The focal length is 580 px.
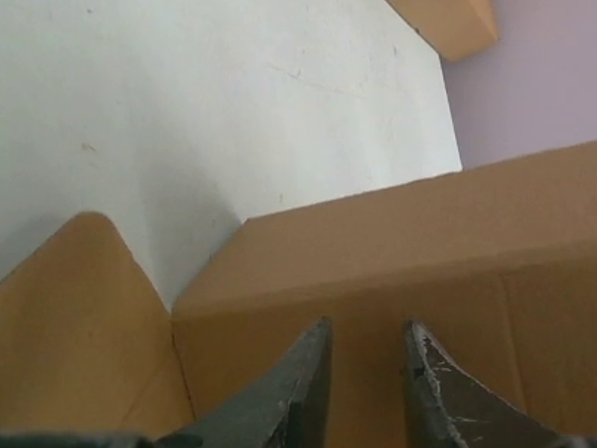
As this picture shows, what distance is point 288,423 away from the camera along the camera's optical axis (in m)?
0.084

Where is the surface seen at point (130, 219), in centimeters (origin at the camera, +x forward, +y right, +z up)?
(19.3, -5.3, 0.1)

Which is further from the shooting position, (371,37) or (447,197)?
(371,37)

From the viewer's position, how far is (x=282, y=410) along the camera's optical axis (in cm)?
8.7

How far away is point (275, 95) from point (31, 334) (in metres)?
0.180

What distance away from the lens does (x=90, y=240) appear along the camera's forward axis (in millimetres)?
171

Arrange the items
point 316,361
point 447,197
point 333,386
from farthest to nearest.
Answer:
1. point 447,197
2. point 333,386
3. point 316,361

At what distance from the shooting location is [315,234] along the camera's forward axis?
0.207 metres

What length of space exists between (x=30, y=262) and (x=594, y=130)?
0.649 m

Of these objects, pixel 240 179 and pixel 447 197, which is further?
pixel 240 179

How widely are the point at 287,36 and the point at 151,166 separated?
14.7cm

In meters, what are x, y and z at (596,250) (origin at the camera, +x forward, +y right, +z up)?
(0.132, 0.072, -0.006)

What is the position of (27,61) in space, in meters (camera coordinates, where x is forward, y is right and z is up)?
(0.173, -0.075, 0.045)

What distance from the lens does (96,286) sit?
0.170 m

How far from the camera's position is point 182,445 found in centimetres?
7.3

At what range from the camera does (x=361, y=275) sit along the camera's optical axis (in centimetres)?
16.5

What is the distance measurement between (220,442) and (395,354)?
0.096 metres

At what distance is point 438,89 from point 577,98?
18.0 cm

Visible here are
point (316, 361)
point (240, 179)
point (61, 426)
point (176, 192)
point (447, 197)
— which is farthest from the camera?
point (240, 179)

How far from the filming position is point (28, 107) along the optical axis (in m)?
0.170

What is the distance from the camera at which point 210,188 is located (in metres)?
0.233

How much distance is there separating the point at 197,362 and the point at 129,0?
129 mm

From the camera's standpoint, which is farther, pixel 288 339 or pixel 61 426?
pixel 288 339
